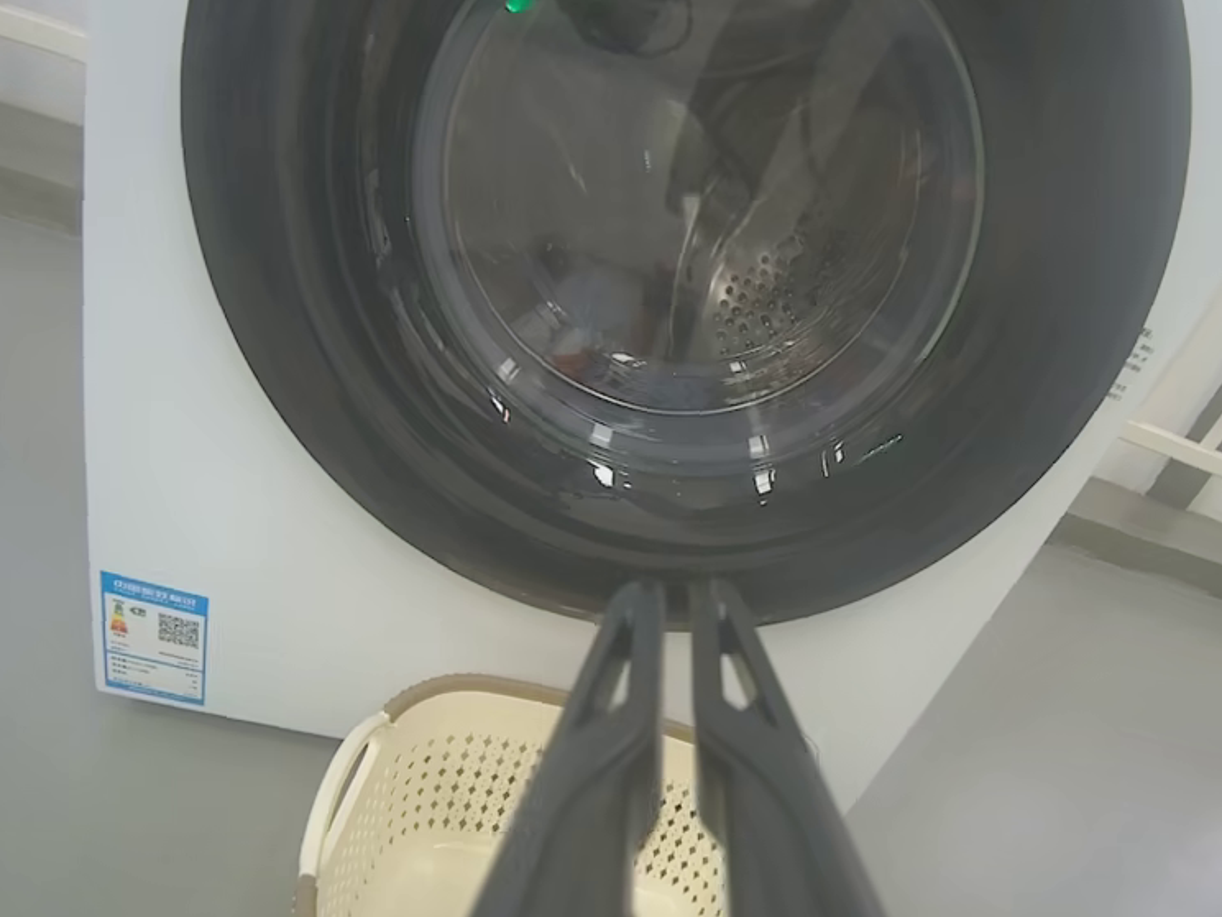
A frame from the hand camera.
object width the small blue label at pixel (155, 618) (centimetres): 6.7
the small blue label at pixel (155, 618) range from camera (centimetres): 50.8
